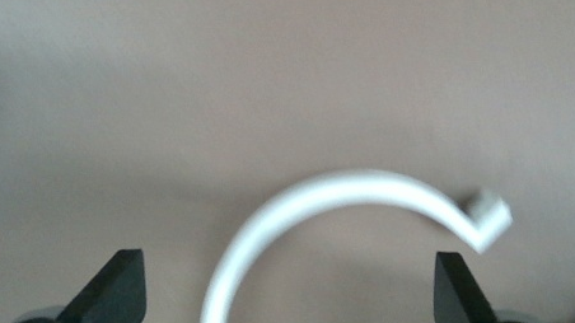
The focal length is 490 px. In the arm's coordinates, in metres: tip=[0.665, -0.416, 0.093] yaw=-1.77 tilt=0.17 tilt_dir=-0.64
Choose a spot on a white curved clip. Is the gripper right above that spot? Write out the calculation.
White curved clip: pixel (280, 213)
Spot straight below the gripper: (288, 230)
Gap right in the picture ≈ -0.003 m
Gap up in the picture ≈ 0.010 m
Picture right, in the arm's axes = (cos(yaw), sin(yaw)) = (cos(-1.77), sin(-1.77)) = (-0.198, -0.980)
Picture up, in the arm's axes = (-sin(yaw), cos(yaw)) = (0.980, -0.198)
Move = gap right * picture right + gap up * picture up = -0.003 * (-0.198, -0.980) + 0.010 * (0.980, -0.198) = (0.010, 0.001) m
Target = tip + move = (0.665, -0.416) + (0.010, 0.001) = (0.675, -0.415) m
Distance to move = sqrt(0.010^2 + 0.001^2) = 0.010 m
Lined up (within 0.02 m)? 0.010 < 0.02, so yes
